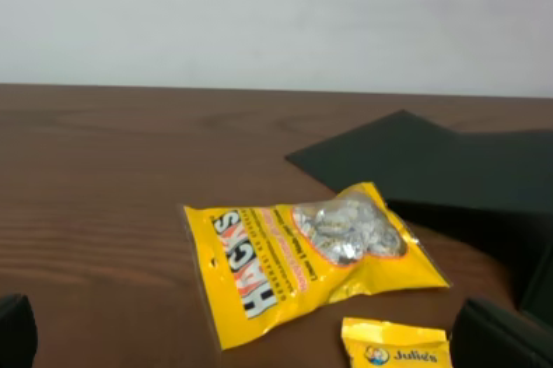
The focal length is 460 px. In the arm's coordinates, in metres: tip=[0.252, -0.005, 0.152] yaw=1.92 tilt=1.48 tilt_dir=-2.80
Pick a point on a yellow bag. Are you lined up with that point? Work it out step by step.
Yellow bag: at (307, 249)
Where the gripper would land if it went straight down: below the picture
Offset right in the picture ≈ 0.051 m
Offset up in the picture ≈ 0.166 m
Picture right, in the arm's axes = (cos(yaw), sin(yaw)) = (cos(1.92), sin(1.92)) = (-0.342, 0.940)
Picture up, in the arm's axes = (-sin(yaw), cos(yaw)) = (-0.940, -0.342)
Move = offset right × picture right + offset up × picture up = 0.051 × (-0.342, 0.940) + 0.166 × (-0.940, -0.342) = (-0.173, -0.009) m
New position = tip + move = (0.252, -0.005) + (-0.173, -0.009) = (0.079, -0.014) m
Length of the move = √((-0.173)² + (-0.009)²) = 0.173 m
Lined up (within 0.02 m)? 0.173 ≥ 0.02, so no
